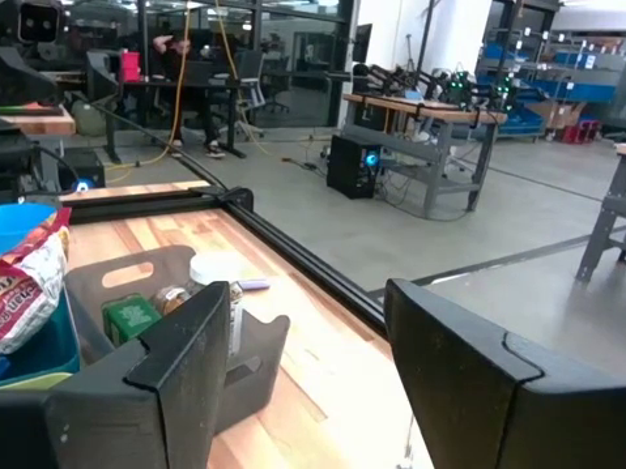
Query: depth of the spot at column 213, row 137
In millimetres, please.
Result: 4625mm or so.
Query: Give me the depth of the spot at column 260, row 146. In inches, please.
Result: Its depth is about 198.9in.
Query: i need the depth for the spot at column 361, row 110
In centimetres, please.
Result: Depth: 359.8cm.
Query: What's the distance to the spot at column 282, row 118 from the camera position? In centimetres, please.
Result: I'd estimate 544.6cm.
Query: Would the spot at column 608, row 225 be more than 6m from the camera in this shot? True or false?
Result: false
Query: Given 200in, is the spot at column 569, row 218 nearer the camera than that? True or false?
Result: true
